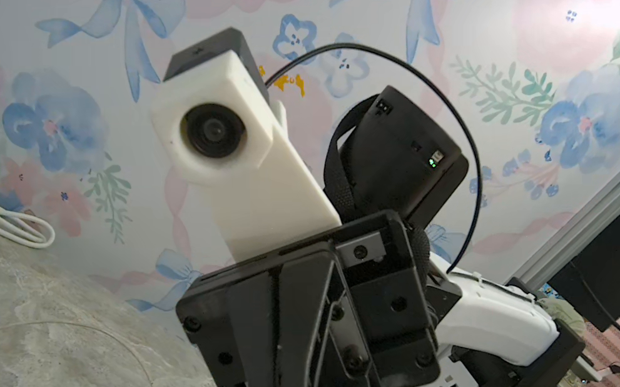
How much distance separates the camera from pixel (152, 261)? -> 68.4 centimetres
By how much does the camera's distance to pixel (574, 82) exceed its distance to pixel (406, 375)? -> 44.4 centimetres
the depth at pixel (318, 60)? -> 60.2 centimetres
From the camera's point of view, is pixel (528, 237) or pixel (68, 312) farther away? -> pixel (528, 237)
pixel (295, 302) further than 10 centimetres from cam
(Y/N) -> Y
Next, the distance between pixel (528, 237) and pixel (295, 302). -> 64.4 centimetres
